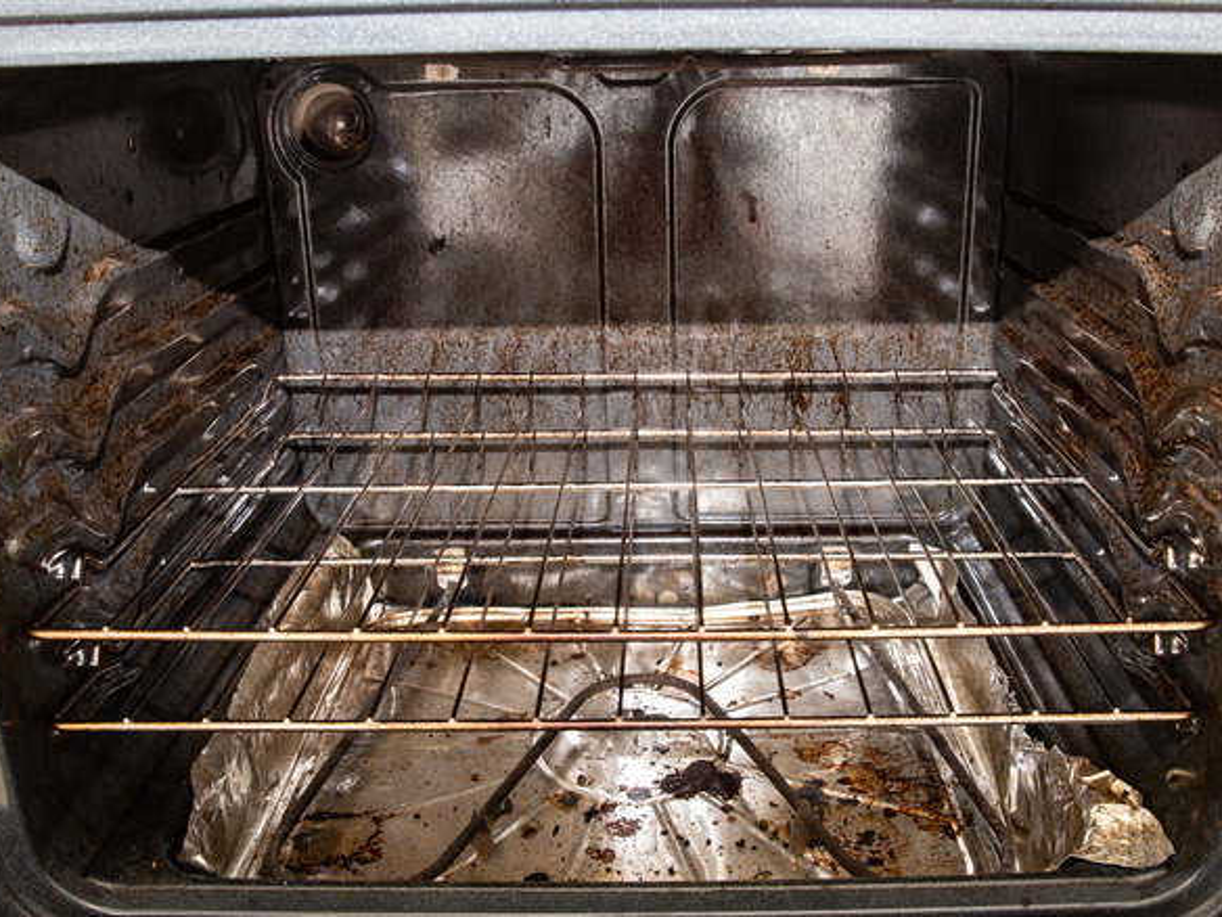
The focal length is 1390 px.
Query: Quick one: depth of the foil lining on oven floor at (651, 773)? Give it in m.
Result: roughly 0.631 metres
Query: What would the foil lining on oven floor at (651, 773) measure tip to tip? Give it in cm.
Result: roughly 41.8 centimetres
